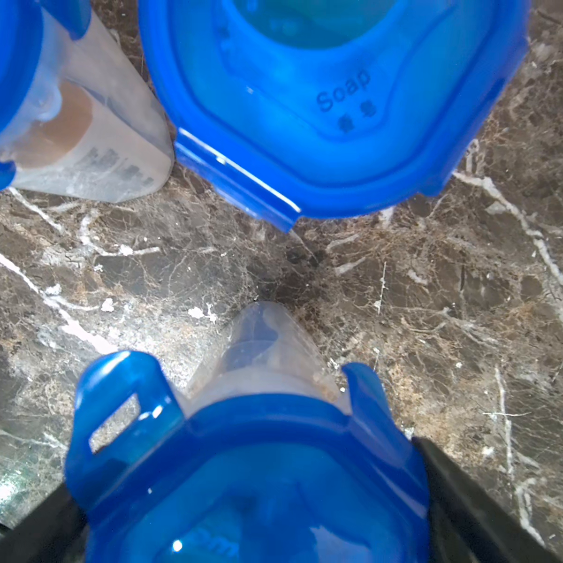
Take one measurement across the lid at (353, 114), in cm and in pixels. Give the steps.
Real size ~ 7.4 cm
Edge pixels: (169, 114), (487, 114)
Size in pixels = 487 - 169 = 318 px
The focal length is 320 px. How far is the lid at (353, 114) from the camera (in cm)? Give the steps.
Depth = focal length * real size / size in pixels = 320 * 7.4 / 318 = 7.4 cm
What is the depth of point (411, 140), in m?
0.07
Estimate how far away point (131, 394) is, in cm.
7.4
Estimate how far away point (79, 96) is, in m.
0.10
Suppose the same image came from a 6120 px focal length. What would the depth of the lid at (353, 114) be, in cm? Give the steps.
Depth = focal length * real size / size in pixels = 6120 * 7.4 / 318 = 142.4 cm
